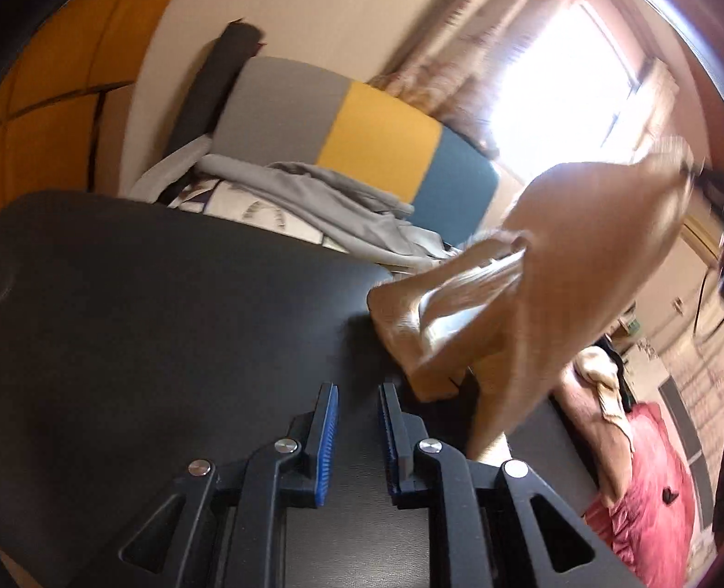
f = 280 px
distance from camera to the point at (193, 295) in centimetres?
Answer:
28.6 cm
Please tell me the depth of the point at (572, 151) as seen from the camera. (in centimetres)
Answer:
129.3 cm
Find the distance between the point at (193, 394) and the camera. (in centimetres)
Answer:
20.5 cm
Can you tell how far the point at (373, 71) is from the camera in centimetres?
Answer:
91.0 cm
